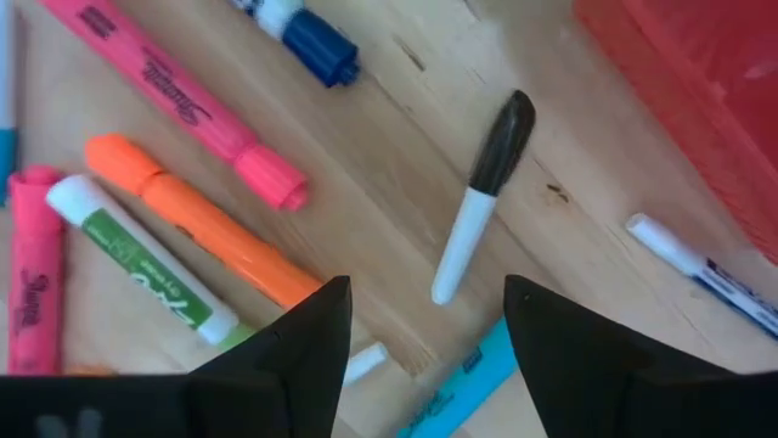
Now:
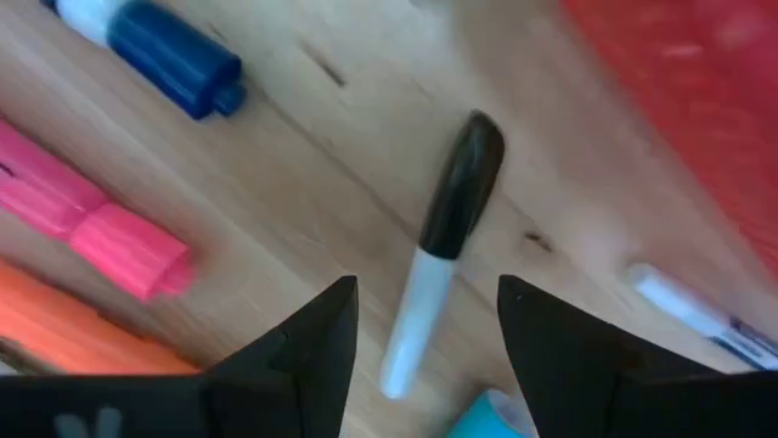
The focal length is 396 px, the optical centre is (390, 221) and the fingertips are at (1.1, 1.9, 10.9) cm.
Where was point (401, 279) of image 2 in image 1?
[453, 214]
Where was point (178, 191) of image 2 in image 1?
[301, 137]
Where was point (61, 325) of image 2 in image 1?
[215, 225]
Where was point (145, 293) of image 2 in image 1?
[278, 205]
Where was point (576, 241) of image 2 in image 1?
[587, 193]
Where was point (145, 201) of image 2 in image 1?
[279, 142]
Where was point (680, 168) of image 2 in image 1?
[668, 142]
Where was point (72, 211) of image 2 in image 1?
[237, 144]
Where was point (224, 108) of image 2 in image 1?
[345, 80]
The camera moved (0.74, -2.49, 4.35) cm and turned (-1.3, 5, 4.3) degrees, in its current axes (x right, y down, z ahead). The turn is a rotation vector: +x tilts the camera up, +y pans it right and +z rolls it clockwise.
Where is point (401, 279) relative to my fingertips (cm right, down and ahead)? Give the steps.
In image 1: (453, 214)
Lens distortion: small
Without the rotation = (453, 214) rotated by (1.3, -5, -4.3) degrees = (417, 202)
Disparity in y = 202 - 279 = -77 px
Pixels from centre = 202 - 221 = -19 px
Depth = (focal length · move down - pixels from centre · move ahead) / disparity = (396 · (-2.49) - (-19) · 4.35) / (-77) = (-986.04 - (-82.65)) / (-77) = -903.39 / (-77) = 11.7 cm
Right of the camera = (x - centre x) · depth / focal length = (401 - 390) · 11.7 / 396 = 0.3 cm
Down from the camera = (y - centre y) · depth / focal length = (279 - 221) · 11.7 / 396 = 1.7 cm
Offset = (right, down, depth) - fingertips = (0.3, 1.7, 11.7) - (1.1, 1.9, 10.9) = (-0.8, -0.2, 0.8) cm
Is that point where the fingertips would close? maybe
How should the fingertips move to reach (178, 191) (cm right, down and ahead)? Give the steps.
In image 1: (301, 137)
Lens distortion: small
Without the rotation = (301, 137) rotated by (1.3, -5, -4.3) degrees = (257, 134)
Disparity in x = 257 - 178 = 79 px
Pixels from centre = 257 - 390 = -133 px
Depth = (focal length · move right - pixels from centre · move ahead) / disparity = (396 · 0.74 - (-133) · 4.35) / 79 = (293.04 - (-578.55)) / 79 = 871.59 / 79 = 11.0 cm
Right of the camera = (x - centre x) · depth / focal length = (178 - 390) · 11.0 / 396 = -5.9 cm
Down from the camera = (y - centre y) · depth / focal length = (191 - 221) · 11.0 / 396 = -0.8 cm
Offset = (right, down, depth) - fingertips = (-5.9, -0.8, 11.0) - (1.1, 1.9, 10.9) = (-7.0, -2.7, 0.1) cm
Is that point where the fingertips would close? no
